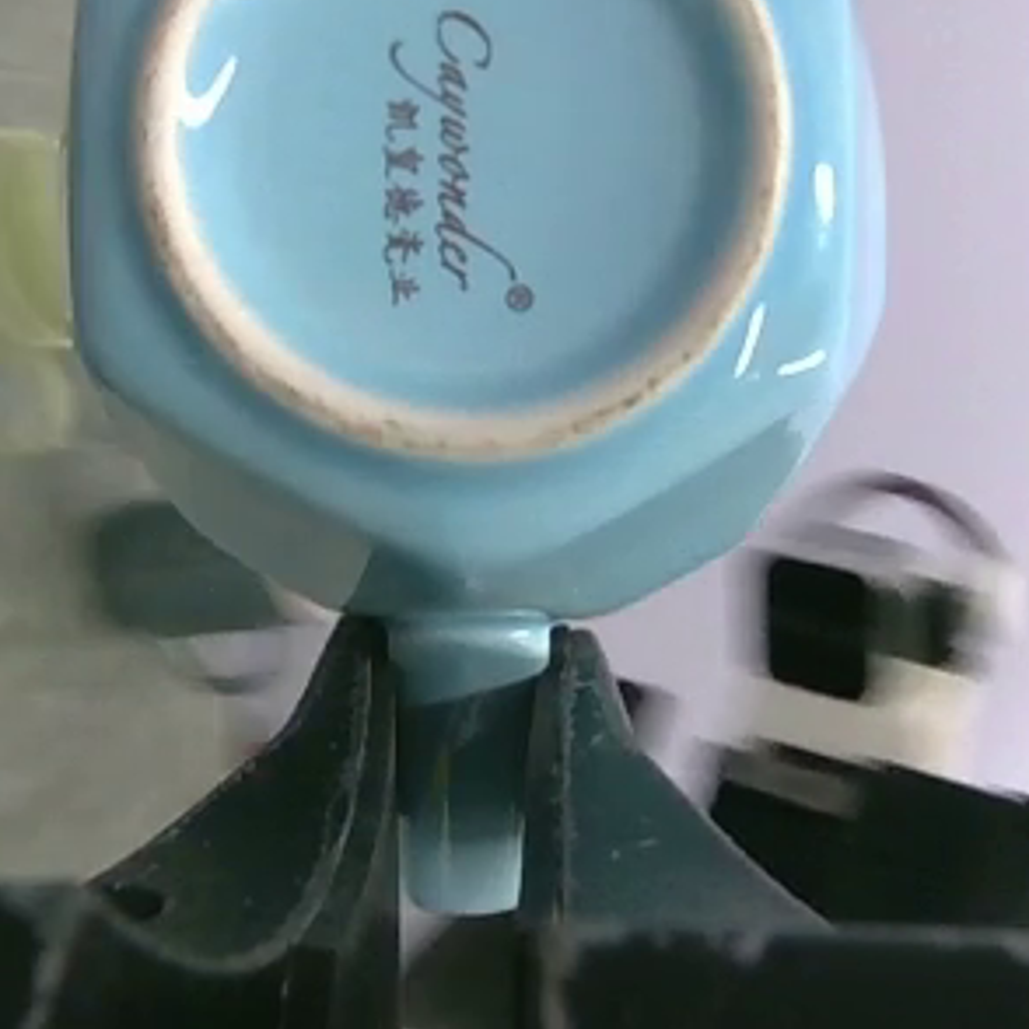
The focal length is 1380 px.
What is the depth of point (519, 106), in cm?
10.7
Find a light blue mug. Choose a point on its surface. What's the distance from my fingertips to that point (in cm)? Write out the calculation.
Where the fingertips would meet: at (490, 647), depth: about 14.9 cm
Light blue mug: at (474, 176), depth: about 10.6 cm
Forward = object depth - fingertip depth = 10.6 - 14.9 = -4.3 cm
Right of the fingertips: about 0.0 cm
Down from the fingertips: about -4.2 cm
Total distance = sqrt(forward^2 + right^2 + down^2) = sqrt((-4.3)^2 + 0.0^2 + (-4.2)^2) = 6.0 cm
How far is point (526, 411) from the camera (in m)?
0.104
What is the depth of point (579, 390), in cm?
10.4
